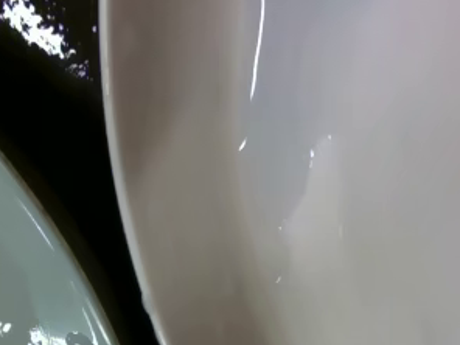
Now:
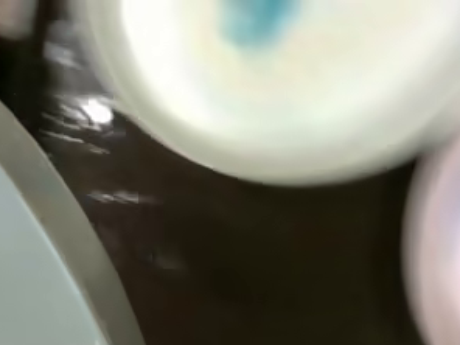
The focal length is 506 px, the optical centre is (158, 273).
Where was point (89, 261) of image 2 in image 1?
moved
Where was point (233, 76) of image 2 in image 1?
out of view
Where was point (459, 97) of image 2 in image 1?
out of view
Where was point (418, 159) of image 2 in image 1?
out of view
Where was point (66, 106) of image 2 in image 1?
out of view
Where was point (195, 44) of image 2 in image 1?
out of view
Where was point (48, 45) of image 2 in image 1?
out of view
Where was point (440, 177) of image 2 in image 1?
out of view
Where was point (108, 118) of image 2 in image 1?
out of view
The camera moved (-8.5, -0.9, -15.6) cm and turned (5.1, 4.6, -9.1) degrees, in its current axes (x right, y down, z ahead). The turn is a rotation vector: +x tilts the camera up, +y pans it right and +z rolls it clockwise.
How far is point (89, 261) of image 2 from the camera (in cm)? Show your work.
In image 1: it moved, so can't triangulate
Depth ~ 8.2 cm
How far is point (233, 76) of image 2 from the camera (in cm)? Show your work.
In image 1: out of view, so can't triangulate
Depth ~ 23.1 cm
